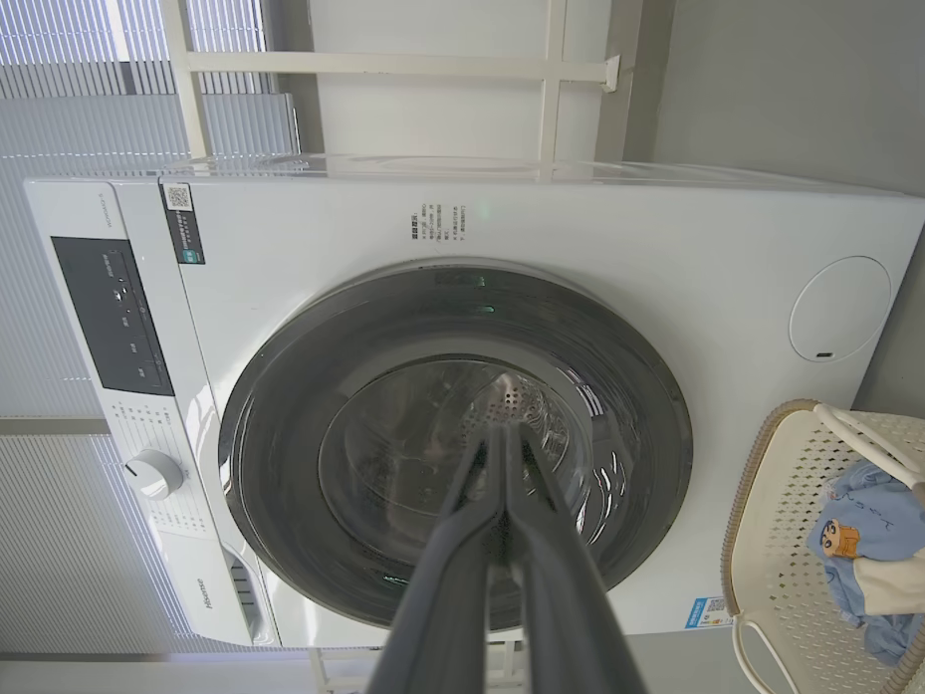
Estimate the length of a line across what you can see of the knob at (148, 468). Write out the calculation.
Physical size ≈ 5.0 cm
Edge pixels: (137, 455), (169, 494)
Apparent size = √((169 − 137)² + (494 − 455)²) = 50 px
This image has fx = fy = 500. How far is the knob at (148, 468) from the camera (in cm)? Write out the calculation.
Distance = focal length × physical size ÷ apparent size = 500 × 5.0 ÷ 50 = 50.0 cm
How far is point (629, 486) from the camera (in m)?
0.509
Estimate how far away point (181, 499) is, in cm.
52.4
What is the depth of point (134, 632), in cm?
187.8
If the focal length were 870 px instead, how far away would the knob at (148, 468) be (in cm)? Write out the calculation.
Distance = focal length × physical size ÷ apparent size = 870 × 5.0 ÷ 50 = 87.0 cm
